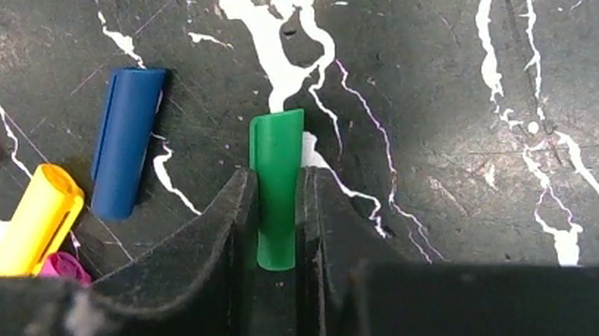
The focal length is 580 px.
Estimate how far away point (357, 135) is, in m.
0.150
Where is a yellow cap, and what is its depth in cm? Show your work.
Location: (37, 219)
Edges: (12, 215), (62, 240)
Size in pixels = sqrt((62 - 12)^2 + (240 - 215)^2) = 56 px
Real size: about 1.5 cm
Distance from the camera = focal length * real size / size in pixels = 580 * 1.5 / 56 = 15.5 cm
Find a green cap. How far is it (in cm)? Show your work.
Location: (275, 160)
Edges: (270, 270), (277, 113)
Size in pixels = sqrt((277 - 270)^2 + (270 - 113)^2) = 157 px
Real size: about 4.0 cm
Distance from the camera = focal length * real size / size in pixels = 580 * 4.0 / 157 = 14.8 cm
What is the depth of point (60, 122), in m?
0.157
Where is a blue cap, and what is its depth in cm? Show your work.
Location: (128, 141)
Edges: (107, 219), (140, 68)
Size in pixels = sqrt((140 - 107)^2 + (219 - 68)^2) = 155 px
Real size: about 4.1 cm
Distance from the camera = focal length * real size / size in pixels = 580 * 4.1 / 155 = 15.3 cm
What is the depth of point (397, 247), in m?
0.155
